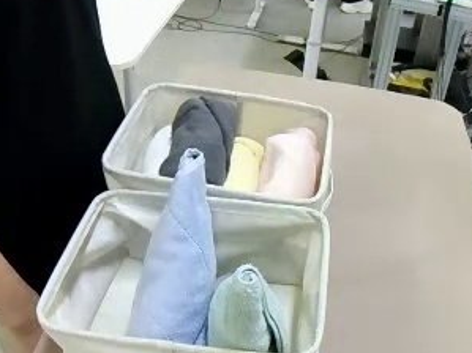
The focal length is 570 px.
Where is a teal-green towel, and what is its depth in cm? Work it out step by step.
Position in the image: (245, 314)
Edges: (247, 265), (247, 350)
Apparent span = 350 − 265 = 85 px
Real span ≈ 8.1 cm
Distance from the camera = focal length × real span ÷ apparent span = 570 × 8.1 ÷ 85 = 54.3 cm
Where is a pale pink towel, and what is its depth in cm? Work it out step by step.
Position in the image: (291, 169)
Edges: (263, 157), (319, 167)
Apparent span = √((319 − 263)² + (167 − 157)²) = 57 px
Real span ≈ 7.9 cm
Distance from the camera = focal length × real span ÷ apparent span = 570 × 7.9 ÷ 57 = 79.0 cm
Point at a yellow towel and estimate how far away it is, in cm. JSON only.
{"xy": [248, 153], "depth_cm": 83.0}
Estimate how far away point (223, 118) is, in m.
0.79
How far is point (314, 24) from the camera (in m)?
2.37
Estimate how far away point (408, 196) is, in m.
0.90
